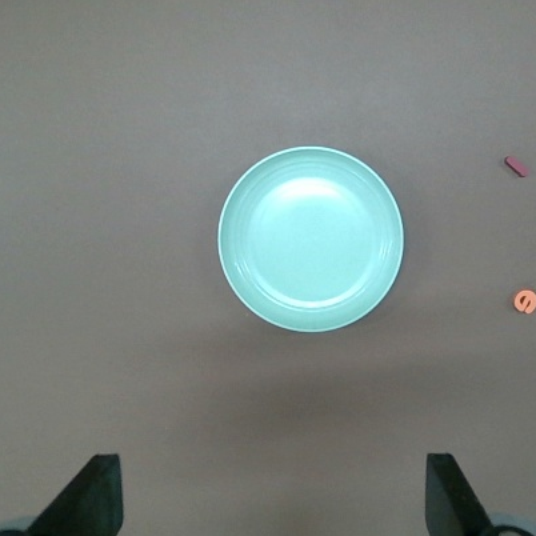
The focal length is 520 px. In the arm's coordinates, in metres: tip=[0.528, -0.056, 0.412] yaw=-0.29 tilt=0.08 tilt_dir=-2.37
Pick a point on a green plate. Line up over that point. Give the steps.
Green plate: pixel (311, 238)
Spot straight below the gripper: (314, 266)
Gap right in the image ≈ -0.002 m
Gap up in the image ≈ 0.032 m
Image right, in the arm's axes = (cos(yaw), sin(yaw)) = (cos(-0.29), sin(-0.29)) = (0.958, -0.286)
Image up, in the arm's axes = (-sin(yaw), cos(yaw)) = (0.286, 0.958)
Move = gap right · image right + gap up · image up = -0.002 · (0.958, -0.286) + 0.032 · (0.286, 0.958) = (0.007, 0.031) m
New position = tip + move = (0.528, -0.056) + (0.007, 0.031) = (0.535, -0.025) m
Distance to move = √(0.007² + 0.031²) = 0.032 m
Lined up already (within 0.02 m)? 0.032 ≥ 0.02, so no
